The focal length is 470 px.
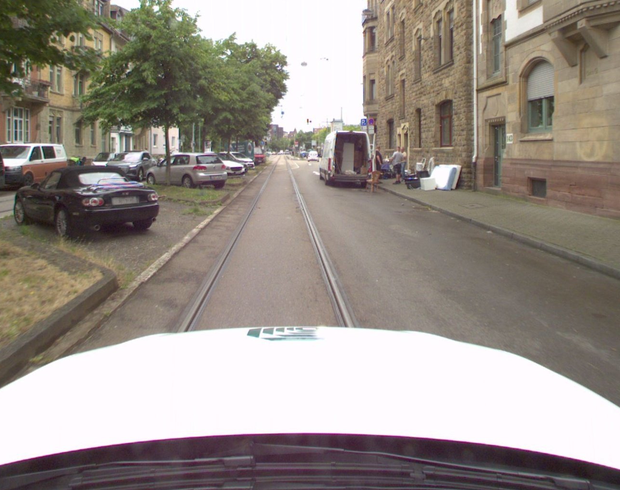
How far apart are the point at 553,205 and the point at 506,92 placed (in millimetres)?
4093

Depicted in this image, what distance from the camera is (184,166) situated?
1789 centimetres

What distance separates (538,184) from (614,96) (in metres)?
3.71

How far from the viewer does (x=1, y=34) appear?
452cm

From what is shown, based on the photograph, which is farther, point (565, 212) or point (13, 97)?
point (565, 212)

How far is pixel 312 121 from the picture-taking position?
218 ft

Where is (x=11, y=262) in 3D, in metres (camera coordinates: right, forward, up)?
(-3.48, 5.33, -0.20)

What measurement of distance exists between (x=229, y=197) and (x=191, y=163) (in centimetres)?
342

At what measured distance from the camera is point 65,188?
311 inches

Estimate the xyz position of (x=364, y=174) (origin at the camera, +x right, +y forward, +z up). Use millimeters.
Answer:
(2455, 21303, 3213)

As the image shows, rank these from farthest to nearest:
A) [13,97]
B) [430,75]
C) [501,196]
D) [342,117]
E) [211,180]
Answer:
[342,117]
[430,75]
[211,180]
[501,196]
[13,97]

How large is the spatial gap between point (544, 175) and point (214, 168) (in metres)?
11.3

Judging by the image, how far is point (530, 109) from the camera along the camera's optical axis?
44.4ft

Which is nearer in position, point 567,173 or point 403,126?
point 567,173

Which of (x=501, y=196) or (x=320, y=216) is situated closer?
(x=320, y=216)

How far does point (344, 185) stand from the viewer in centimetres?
2216

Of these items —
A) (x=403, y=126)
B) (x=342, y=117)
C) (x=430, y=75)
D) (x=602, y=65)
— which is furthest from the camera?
(x=342, y=117)

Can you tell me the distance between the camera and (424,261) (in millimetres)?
6960

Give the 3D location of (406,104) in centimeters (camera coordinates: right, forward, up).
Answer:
(522, 2485, 756)

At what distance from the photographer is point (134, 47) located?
46.2 feet

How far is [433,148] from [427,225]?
36.9ft

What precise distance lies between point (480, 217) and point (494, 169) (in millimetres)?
5600

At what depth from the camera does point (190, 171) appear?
17.7 m
